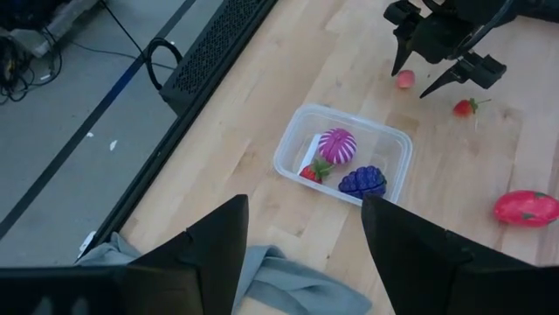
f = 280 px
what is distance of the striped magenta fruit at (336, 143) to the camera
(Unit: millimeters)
Close to 406 mm.
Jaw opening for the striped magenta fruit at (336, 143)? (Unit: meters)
Approximately 0.054 m.
